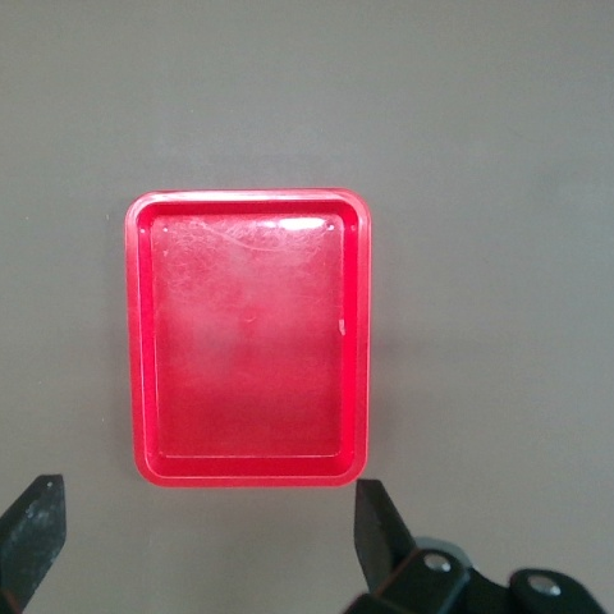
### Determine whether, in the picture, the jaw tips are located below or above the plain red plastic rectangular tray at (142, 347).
below

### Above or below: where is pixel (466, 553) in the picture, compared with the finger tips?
below

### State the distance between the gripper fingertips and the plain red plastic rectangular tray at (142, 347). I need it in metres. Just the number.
0.406

